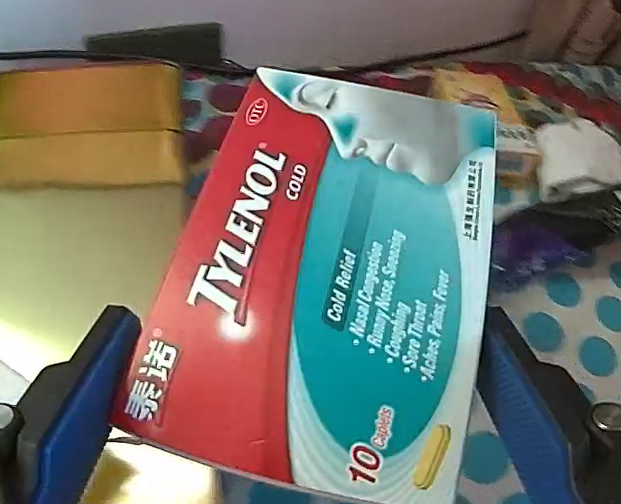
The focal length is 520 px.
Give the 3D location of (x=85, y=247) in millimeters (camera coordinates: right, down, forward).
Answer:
(-110, 1, 235)

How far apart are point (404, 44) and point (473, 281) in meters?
0.329

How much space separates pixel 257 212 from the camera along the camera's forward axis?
0.375 ft

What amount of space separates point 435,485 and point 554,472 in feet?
0.083

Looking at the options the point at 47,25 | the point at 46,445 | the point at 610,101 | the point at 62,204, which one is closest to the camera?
the point at 46,445

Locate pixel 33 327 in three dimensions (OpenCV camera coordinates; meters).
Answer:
(-0.122, 0.038, 0.205)

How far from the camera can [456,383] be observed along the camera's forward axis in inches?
3.87

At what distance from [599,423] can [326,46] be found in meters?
0.354

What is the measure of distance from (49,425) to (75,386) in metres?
0.011

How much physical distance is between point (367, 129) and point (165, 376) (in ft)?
0.246

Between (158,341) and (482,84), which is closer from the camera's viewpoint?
(158,341)

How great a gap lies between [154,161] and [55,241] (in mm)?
74

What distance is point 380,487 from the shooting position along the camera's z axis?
90mm

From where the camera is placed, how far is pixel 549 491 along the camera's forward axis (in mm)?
72

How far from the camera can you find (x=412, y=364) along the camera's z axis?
10.0 cm

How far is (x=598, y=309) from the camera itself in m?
0.251

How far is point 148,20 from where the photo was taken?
322 millimetres

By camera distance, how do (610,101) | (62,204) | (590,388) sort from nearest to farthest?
(590,388)
(62,204)
(610,101)

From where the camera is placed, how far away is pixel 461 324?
0.341ft

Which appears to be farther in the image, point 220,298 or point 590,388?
point 590,388

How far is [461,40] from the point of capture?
1.291ft

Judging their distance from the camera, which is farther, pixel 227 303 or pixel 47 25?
pixel 47 25

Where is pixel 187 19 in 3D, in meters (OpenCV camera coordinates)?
(-0.088, -0.162, 0.330)
